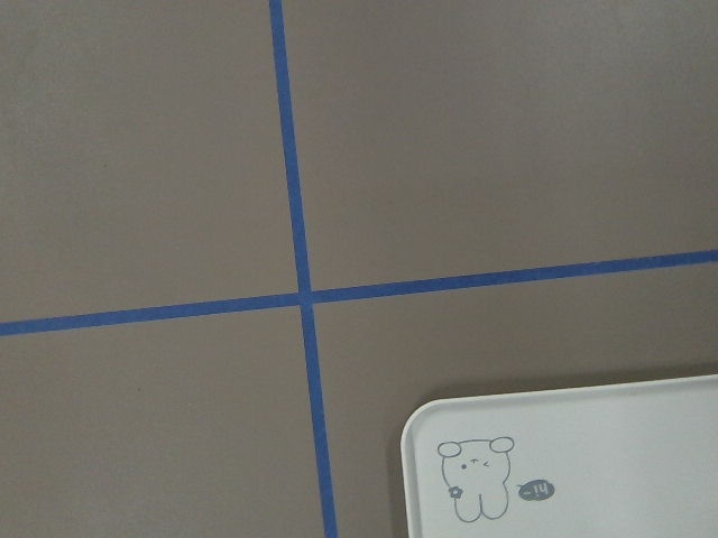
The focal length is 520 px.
**how far away is pixel [217, 239] from the camera in this shot**
40.7 cm.

**What distance is pixel [322, 326] from the camera at?**
40.7 cm.

**Camera-to-pixel [236, 112] range?**
41.2 cm.

**At what distance from the camera does pixel [540, 457] appear?**
40.6 cm.

**how far is it pixel [236, 112] to pixel [596, 492]**
41.1 cm.

**What distance separates pixel [202, 237] from the camera?**
40.7 cm.

